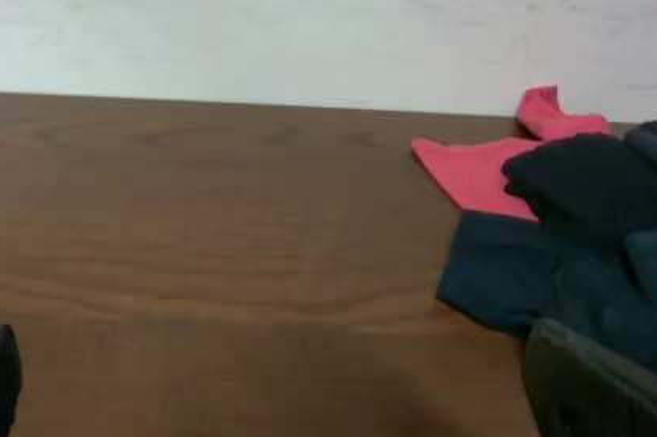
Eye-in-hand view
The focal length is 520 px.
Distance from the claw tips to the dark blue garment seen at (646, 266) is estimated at 320 millimetres.
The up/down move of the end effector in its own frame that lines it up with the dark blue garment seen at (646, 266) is 109 millimetres down.
